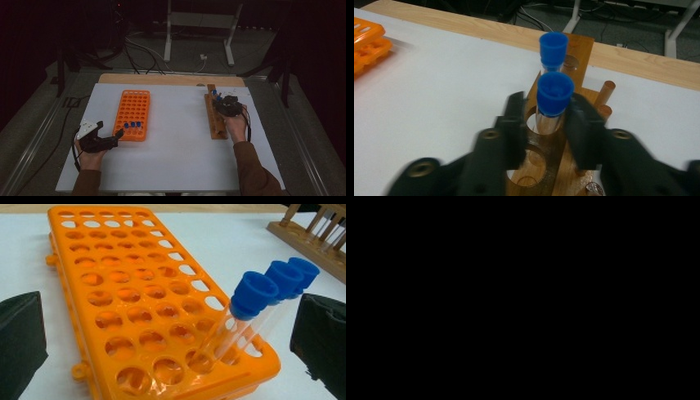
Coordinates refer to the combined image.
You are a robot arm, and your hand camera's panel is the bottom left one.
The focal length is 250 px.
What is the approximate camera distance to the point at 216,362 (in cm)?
16.2

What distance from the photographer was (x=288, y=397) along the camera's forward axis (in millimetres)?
223

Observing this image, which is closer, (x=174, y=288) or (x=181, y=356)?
(x=181, y=356)

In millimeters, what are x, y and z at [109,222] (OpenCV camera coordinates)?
(-70, -88, 270)

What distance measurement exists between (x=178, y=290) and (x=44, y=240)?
0.19 metres

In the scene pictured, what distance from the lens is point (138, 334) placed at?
0.536 ft

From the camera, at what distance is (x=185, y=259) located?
250mm

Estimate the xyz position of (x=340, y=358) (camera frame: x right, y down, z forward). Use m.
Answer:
(0.047, 0.016, 0.077)

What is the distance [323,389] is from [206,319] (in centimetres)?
13.4

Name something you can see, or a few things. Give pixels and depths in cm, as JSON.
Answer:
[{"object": "orange rack", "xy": [130, 297], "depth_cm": 19.3}]

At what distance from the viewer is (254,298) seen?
0.373ft

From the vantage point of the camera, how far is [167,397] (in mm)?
138

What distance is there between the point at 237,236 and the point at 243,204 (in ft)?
0.81

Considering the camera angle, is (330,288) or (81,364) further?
(330,288)

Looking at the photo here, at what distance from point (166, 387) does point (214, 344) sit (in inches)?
1.45

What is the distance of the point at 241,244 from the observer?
42.0cm

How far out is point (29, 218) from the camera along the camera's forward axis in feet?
1.04

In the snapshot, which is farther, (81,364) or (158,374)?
(81,364)
